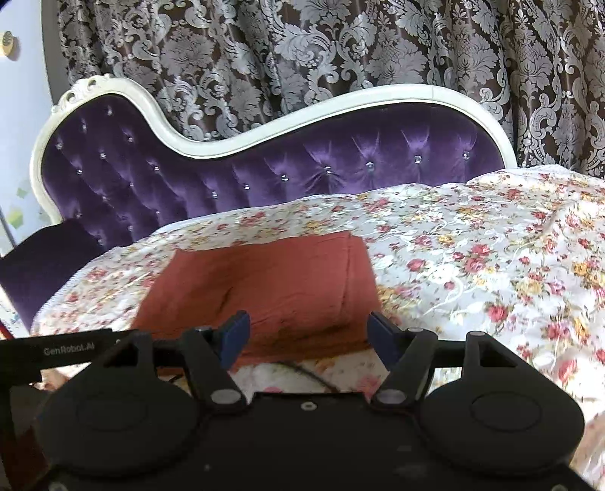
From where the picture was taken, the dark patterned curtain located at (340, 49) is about 491 mm away.
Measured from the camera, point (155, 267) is 493 mm away.
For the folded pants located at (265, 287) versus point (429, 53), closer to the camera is the folded pants located at (265, 287).
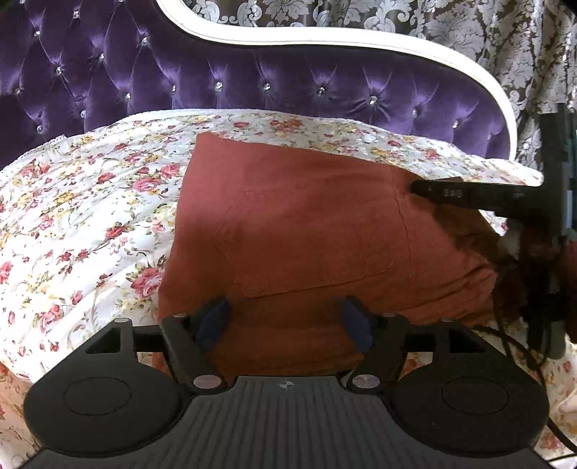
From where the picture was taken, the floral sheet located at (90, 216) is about 213 mm away.
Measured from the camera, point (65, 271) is 164 mm away.
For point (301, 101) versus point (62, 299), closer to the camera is point (62, 299).
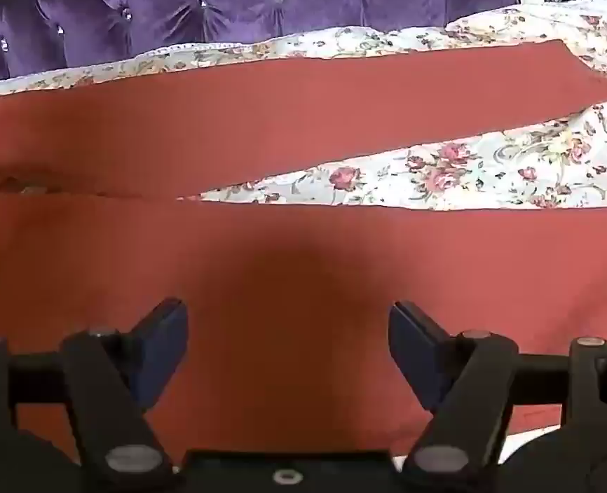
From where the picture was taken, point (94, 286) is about 316 mm away.
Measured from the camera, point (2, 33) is 575 mm away.
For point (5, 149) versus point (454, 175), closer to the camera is point (454, 175).
